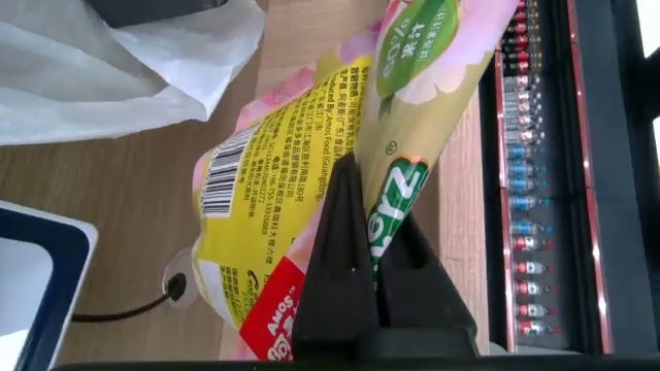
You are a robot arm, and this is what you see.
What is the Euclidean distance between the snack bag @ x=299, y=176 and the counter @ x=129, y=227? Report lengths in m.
0.211 metres

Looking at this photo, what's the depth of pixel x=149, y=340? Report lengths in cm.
29.4 centimetres

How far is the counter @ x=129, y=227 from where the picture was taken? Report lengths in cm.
27.2 centimetres

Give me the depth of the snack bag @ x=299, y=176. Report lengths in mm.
131 millimetres

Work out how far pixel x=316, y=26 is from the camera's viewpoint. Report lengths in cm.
42.1 centimetres

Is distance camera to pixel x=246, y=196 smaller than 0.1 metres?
No

